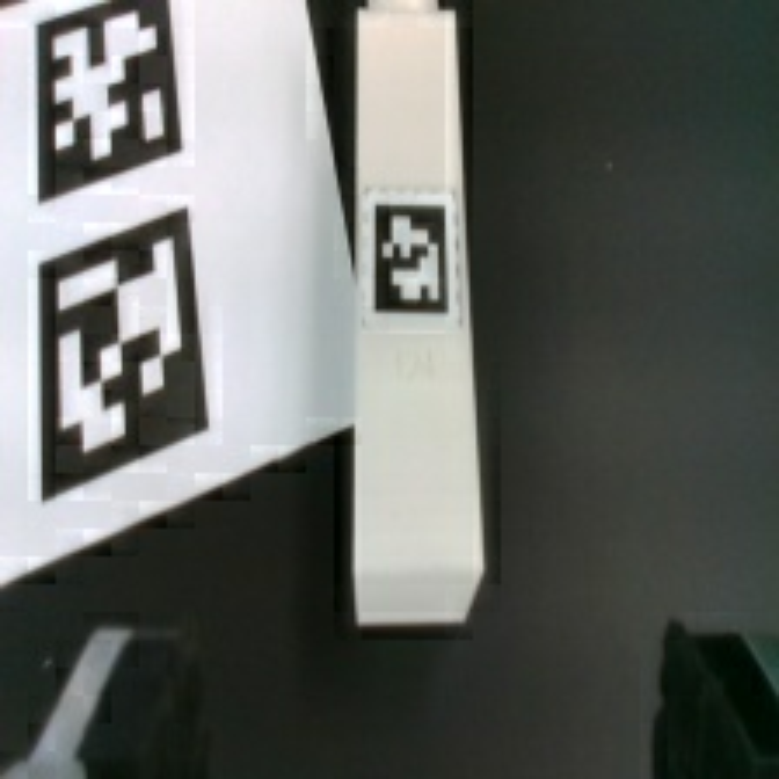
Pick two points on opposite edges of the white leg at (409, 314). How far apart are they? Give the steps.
Physical size ≈ 2.8 cm
Edge pixels: (363, 314), (467, 314)
Size in the image = 467 - 363 = 104 px
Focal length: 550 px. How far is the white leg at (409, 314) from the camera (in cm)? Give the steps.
Distance = focal length * physical size / size in the image = 550 * 2.8 / 104 = 14.8 cm
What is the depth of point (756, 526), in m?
0.164
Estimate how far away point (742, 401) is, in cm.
17.4
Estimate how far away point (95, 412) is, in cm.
16.8
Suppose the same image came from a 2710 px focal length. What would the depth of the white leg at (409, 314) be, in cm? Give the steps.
Distance = focal length * physical size / size in the image = 2710 * 2.8 / 104 = 73.0 cm
